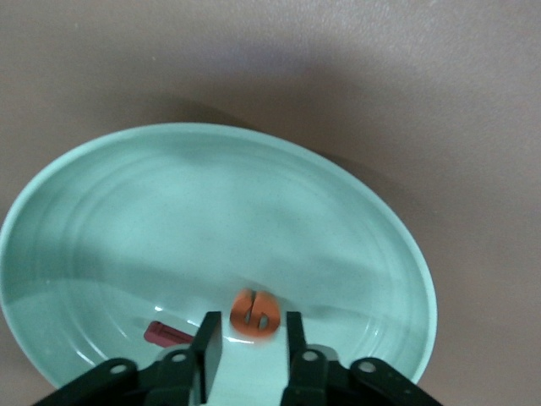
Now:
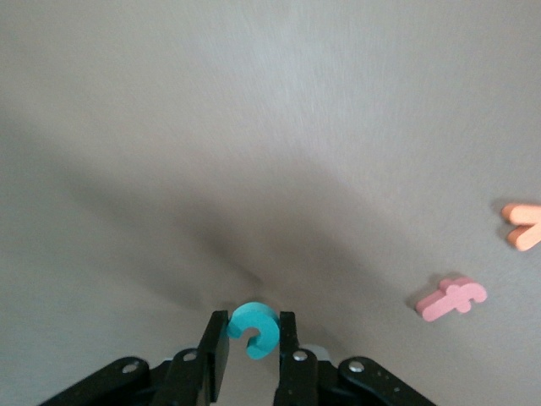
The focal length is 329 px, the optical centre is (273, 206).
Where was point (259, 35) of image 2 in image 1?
out of view
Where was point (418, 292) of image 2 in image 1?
out of view
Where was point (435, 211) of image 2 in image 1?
out of view
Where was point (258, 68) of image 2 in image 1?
out of view
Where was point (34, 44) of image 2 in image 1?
[512, 355]
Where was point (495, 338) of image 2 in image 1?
out of view
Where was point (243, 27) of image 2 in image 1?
out of view
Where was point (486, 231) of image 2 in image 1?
out of view
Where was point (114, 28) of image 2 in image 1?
out of view
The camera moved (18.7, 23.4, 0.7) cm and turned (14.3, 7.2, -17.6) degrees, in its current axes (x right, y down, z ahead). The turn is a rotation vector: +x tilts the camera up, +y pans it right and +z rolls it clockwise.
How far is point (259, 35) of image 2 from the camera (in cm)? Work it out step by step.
In image 1: out of view, so can't triangulate
Estimated depth ~ 15.0 cm
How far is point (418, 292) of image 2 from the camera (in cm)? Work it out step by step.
In image 1: out of view, so can't triangulate
Estimated depth ~ 16.9 cm
